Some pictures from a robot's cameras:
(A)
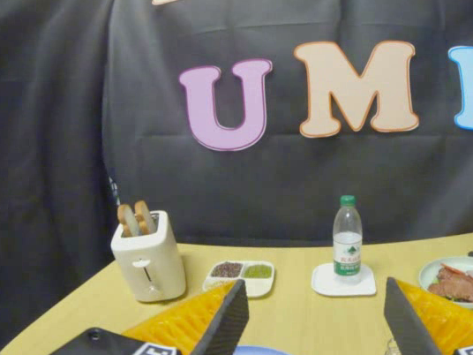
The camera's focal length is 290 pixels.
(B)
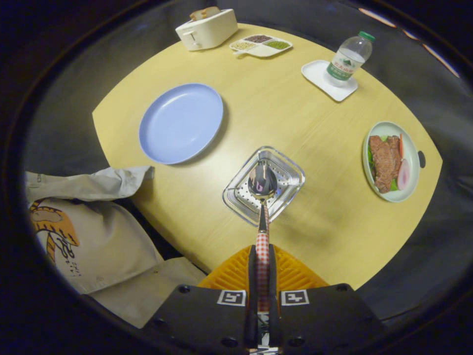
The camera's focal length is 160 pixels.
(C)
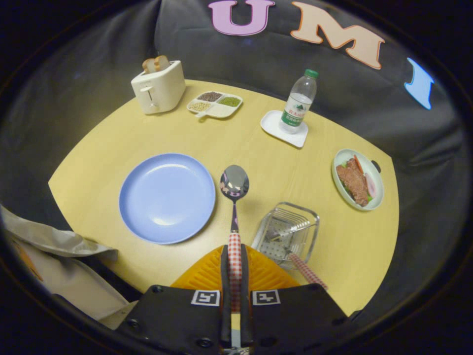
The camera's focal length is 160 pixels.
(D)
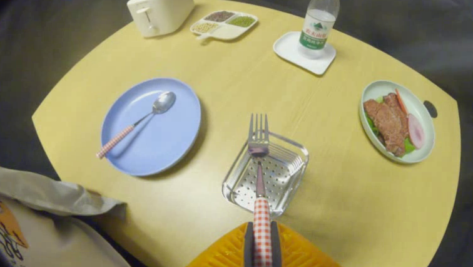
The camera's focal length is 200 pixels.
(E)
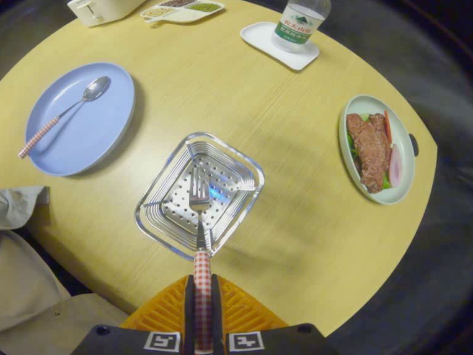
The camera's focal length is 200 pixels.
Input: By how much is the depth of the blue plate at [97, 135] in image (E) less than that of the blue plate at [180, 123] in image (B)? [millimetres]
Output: 97
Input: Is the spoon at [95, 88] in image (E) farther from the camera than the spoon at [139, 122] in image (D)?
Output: No.
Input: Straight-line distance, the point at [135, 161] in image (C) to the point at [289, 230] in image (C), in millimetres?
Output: 408
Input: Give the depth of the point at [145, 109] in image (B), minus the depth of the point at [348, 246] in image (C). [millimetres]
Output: 98
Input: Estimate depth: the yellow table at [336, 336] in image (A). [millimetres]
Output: 401
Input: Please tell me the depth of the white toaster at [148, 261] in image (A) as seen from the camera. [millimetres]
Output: 552
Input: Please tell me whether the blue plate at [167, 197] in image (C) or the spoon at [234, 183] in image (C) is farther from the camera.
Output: blue plate
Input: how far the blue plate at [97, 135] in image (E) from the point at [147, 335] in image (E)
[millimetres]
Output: 294
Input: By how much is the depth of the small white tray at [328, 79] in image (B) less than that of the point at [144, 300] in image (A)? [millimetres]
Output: 307
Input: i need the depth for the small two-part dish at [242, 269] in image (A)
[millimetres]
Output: 662
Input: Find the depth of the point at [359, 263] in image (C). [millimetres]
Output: 248
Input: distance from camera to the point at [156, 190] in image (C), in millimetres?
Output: 318
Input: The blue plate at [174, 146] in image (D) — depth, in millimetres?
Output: 346
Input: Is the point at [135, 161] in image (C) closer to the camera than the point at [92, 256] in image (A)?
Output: Yes.
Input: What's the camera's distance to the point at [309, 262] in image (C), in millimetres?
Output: 259
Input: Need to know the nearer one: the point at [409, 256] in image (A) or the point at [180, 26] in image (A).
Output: point at [409, 256] in image (A)
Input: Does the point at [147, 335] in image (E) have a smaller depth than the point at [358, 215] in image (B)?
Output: Yes.
